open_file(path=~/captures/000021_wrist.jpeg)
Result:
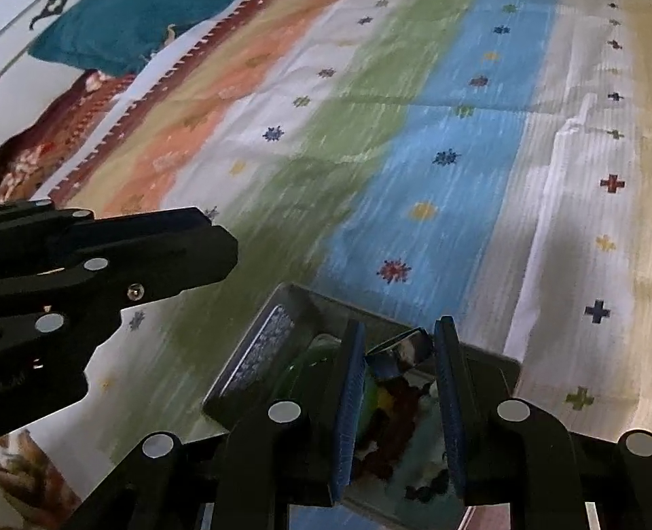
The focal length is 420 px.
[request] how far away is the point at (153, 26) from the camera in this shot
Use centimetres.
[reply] about 65.8 centimetres
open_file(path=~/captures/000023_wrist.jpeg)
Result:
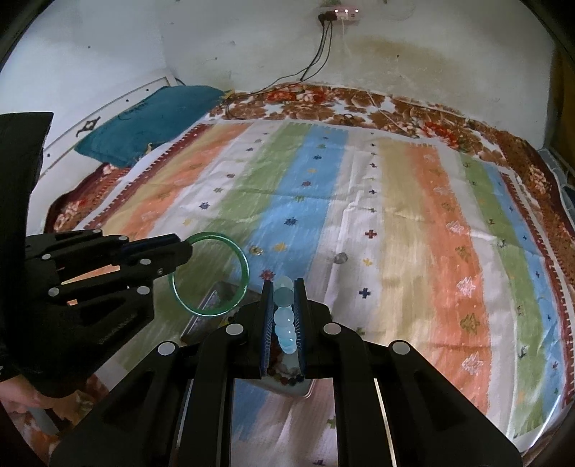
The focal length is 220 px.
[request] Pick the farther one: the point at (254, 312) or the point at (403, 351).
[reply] the point at (254, 312)
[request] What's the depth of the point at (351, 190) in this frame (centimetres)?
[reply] about 43.5 centimetres
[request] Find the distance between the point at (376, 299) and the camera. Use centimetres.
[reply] about 27.6 centimetres
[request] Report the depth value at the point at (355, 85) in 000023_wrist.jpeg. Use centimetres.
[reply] about 77.2 centimetres
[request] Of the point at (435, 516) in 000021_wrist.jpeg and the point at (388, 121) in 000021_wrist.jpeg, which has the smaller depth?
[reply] the point at (435, 516) in 000021_wrist.jpeg
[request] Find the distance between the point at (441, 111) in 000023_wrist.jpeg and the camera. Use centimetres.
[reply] about 66.8 centimetres
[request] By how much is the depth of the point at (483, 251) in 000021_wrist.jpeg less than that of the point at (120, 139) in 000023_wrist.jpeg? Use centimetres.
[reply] 33.3 centimetres
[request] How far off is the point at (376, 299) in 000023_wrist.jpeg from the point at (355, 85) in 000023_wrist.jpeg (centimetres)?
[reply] about 90.6 centimetres
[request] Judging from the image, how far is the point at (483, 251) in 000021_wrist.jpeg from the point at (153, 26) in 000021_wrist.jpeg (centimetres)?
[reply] about 73.7 centimetres
